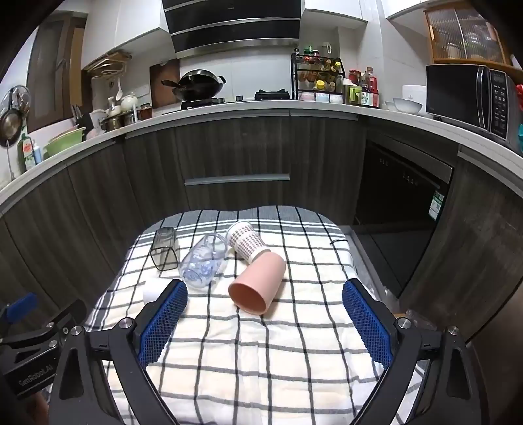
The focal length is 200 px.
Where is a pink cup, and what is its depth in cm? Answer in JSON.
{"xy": [249, 297], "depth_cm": 33.8}
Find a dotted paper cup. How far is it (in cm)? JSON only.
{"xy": [244, 239], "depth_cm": 42.1}
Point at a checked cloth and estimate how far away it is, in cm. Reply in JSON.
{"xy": [298, 363], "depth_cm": 24.6}
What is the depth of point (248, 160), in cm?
100.6
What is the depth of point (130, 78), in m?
1.06
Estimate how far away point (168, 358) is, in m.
0.24
